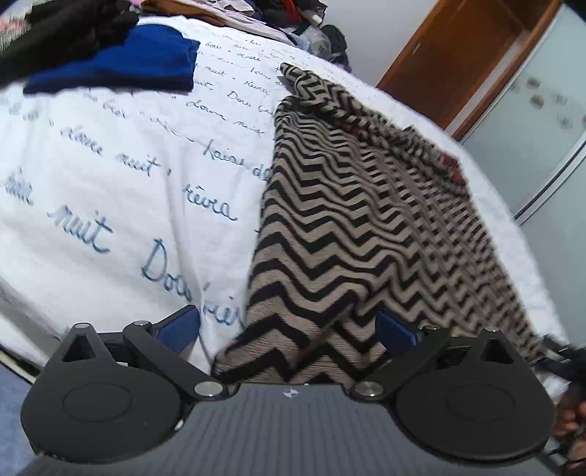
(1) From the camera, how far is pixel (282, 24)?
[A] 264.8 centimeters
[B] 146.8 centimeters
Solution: B
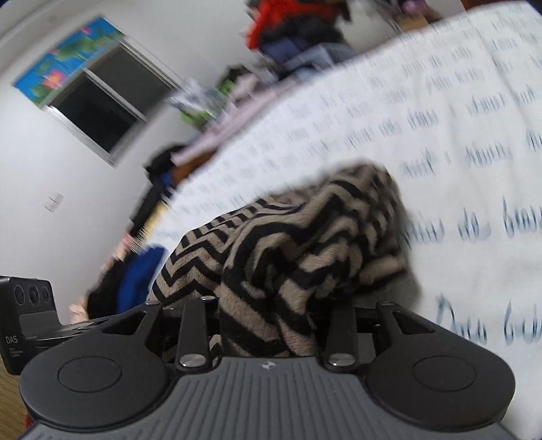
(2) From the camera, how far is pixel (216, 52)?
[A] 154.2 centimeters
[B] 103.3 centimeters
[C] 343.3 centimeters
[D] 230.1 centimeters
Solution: D
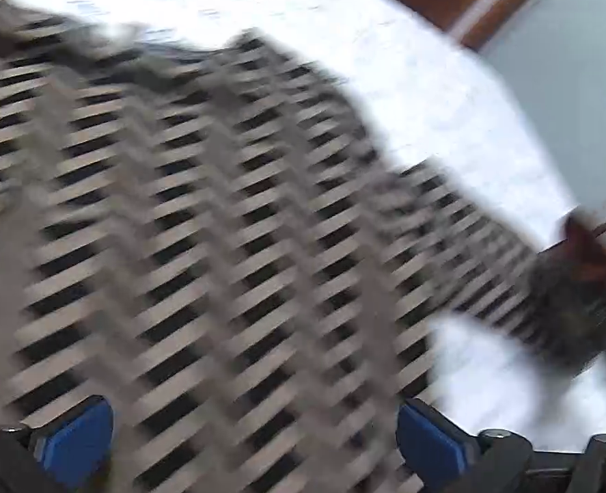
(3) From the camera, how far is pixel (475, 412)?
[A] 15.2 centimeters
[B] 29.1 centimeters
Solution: B
